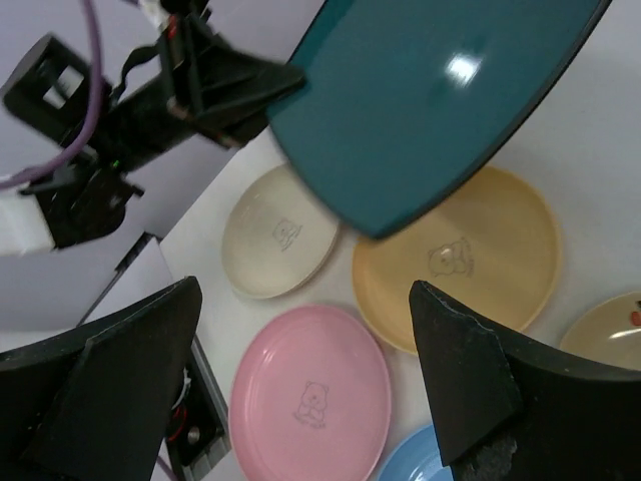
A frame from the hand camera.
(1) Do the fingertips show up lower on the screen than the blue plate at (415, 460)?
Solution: no
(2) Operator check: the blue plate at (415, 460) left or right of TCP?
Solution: right
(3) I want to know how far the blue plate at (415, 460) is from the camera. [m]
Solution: about 0.331 m
